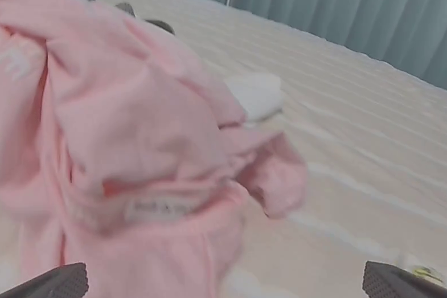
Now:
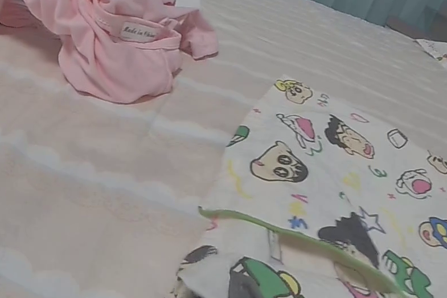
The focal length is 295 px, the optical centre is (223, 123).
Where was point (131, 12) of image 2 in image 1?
[148, 177]
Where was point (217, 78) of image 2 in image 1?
[299, 271]
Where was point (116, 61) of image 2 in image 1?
[102, 287]
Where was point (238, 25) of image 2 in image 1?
[329, 126]
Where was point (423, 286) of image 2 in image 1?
out of view
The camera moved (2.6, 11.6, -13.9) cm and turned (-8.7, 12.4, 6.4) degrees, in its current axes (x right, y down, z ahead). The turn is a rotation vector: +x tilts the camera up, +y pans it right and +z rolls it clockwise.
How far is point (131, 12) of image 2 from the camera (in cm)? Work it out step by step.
In image 1: (148, 177)
Lens distortion: too large to triangulate
Depth ≈ 26.3 cm
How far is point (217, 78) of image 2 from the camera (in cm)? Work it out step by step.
In image 1: (299, 271)
Lens distortion: too large to triangulate
Depth ≈ 33.7 cm
